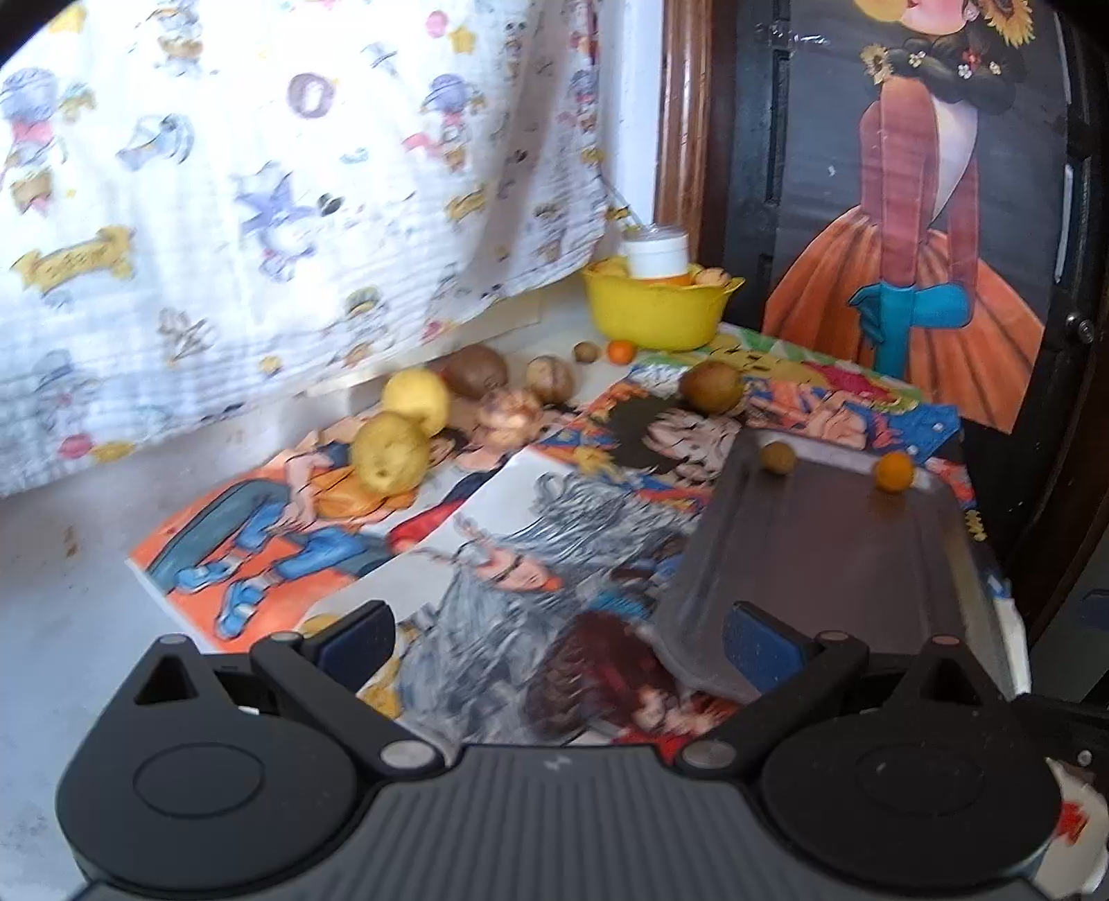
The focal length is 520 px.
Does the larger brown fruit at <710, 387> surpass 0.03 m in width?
yes

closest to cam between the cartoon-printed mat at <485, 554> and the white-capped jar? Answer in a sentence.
For the cartoon-printed mat versus the white-capped jar, closer to the camera is the cartoon-printed mat.

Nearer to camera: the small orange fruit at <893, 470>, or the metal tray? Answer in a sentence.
Between the small orange fruit at <893, 470> and the metal tray, the one closer to the camera is the metal tray.

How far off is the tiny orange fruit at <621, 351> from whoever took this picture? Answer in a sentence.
Seen from the camera, the tiny orange fruit at <621, 351> lies at a depth of 0.589 m.

